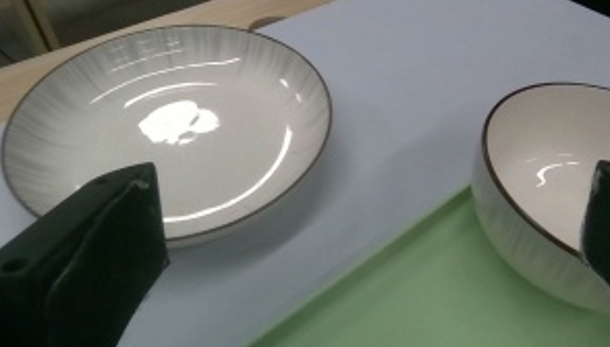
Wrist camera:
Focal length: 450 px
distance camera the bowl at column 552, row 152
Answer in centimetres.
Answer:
Approximately 24.4cm.
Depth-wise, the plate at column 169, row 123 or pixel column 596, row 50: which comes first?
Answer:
The plate at column 169, row 123.
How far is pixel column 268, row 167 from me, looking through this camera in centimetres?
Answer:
Approximately 26.6cm.
